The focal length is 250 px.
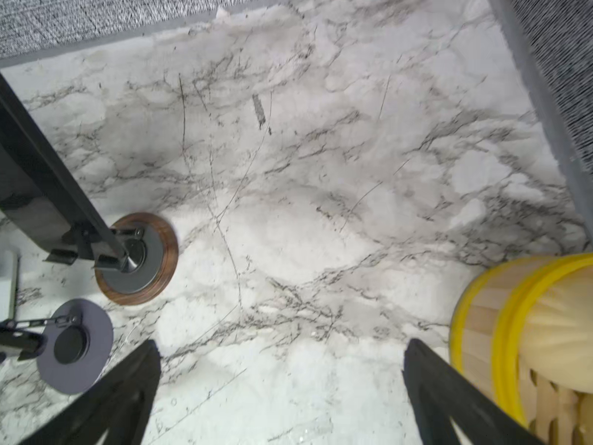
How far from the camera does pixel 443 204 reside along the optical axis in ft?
0.859

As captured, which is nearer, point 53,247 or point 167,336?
point 53,247

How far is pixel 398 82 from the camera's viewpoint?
0.963ft

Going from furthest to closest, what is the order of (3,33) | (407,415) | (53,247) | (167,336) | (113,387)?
1. (3,33)
2. (167,336)
3. (407,415)
4. (53,247)
5. (113,387)

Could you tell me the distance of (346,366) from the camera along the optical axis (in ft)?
0.773

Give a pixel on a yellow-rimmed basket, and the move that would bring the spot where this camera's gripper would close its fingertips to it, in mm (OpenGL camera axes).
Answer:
[474, 327], offset (146, -29, -113)

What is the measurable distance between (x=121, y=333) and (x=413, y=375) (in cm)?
28.1

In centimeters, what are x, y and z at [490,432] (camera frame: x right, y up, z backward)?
(4.5, -4.6, -6.2)

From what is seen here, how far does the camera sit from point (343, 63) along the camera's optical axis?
303mm

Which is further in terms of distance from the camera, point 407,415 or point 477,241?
point 477,241

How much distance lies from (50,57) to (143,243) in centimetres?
34.1

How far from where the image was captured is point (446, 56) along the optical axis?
0.973 ft

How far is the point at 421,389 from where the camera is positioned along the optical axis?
0.089 m

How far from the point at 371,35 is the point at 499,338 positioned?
1.050 ft

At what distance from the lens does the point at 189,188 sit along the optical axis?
28.1 cm

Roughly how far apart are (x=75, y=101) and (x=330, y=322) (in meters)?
0.425

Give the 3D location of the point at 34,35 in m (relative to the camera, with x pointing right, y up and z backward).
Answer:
(-0.387, 0.257, -0.334)

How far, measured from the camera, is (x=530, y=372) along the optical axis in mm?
198
